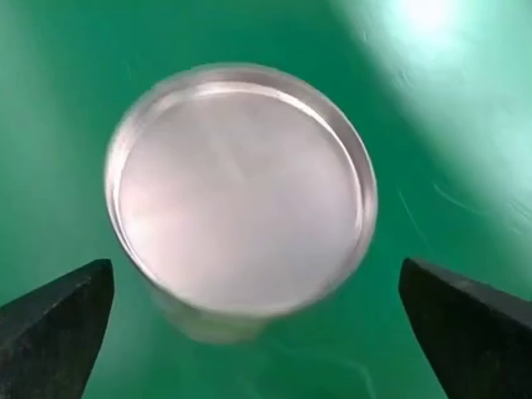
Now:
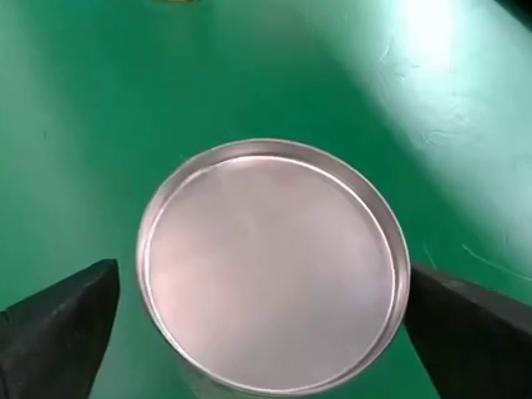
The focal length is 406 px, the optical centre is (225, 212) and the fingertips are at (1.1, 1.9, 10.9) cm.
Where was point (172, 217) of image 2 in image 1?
[144, 149]
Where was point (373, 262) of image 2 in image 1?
[341, 193]
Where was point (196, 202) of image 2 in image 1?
[170, 134]
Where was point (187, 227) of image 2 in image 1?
[161, 161]
